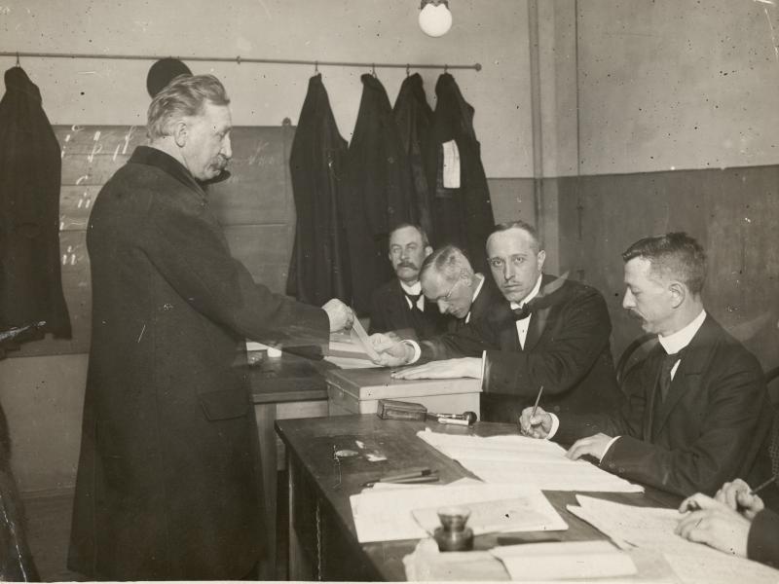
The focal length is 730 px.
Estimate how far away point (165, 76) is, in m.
4.336
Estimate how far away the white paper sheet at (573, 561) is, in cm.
119.5
